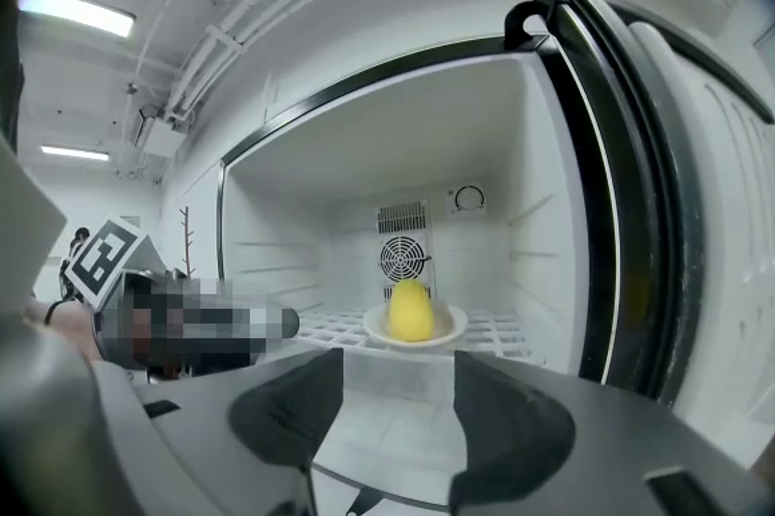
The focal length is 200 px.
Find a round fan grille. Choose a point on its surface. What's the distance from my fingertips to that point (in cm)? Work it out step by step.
Where the fingertips would meet: pixel (388, 344), depth ≈ 10.7 cm
Round fan grille: pixel (402, 258), depth ≈ 36.0 cm
Ahead = object depth - fingertip depth = 36.0 - 10.7 = 25.3 cm
Right of the fingertips ≈ 1.0 cm
Down from the fingertips ≈ -3.6 cm
Total distance = √(ahead² + right² + down²) = √(25.3² + 1.0² + (-3.6)²) = 25.6 cm
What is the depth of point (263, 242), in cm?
28.3
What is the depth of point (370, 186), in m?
0.365
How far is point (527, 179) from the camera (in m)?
0.169
